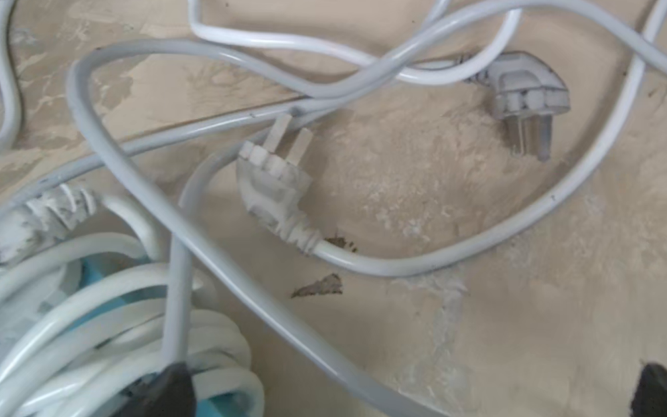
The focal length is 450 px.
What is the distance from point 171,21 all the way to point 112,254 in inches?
5.78

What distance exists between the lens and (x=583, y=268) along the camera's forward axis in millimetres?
186

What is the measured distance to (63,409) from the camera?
157 millimetres

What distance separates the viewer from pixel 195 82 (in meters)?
0.265

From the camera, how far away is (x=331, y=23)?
25.2cm

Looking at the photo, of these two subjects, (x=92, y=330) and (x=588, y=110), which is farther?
(x=588, y=110)

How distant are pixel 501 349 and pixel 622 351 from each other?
4.9 cm

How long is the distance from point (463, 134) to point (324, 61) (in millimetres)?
86

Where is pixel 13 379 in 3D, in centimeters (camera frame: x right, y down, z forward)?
(-9.0, 4.4, 15.8)

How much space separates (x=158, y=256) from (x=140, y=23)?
0.158 m

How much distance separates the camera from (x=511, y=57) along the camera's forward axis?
189 mm

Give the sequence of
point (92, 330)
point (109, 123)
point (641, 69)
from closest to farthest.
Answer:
point (92, 330) < point (641, 69) < point (109, 123)

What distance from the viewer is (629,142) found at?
0.629 ft

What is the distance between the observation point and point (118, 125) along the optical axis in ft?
0.887

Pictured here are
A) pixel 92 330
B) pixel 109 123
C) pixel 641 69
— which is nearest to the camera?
pixel 92 330

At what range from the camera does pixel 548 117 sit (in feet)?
0.597

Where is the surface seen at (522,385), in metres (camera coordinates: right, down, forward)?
(0.078, 0.067, 0.184)

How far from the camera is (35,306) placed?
18.0 cm

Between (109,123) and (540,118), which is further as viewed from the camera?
(109,123)

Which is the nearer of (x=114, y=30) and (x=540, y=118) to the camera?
(x=540, y=118)

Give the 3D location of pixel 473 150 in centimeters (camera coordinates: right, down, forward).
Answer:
(6.9, -2.7, 21.2)

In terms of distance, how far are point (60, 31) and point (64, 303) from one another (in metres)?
0.202

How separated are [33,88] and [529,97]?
11.05 inches
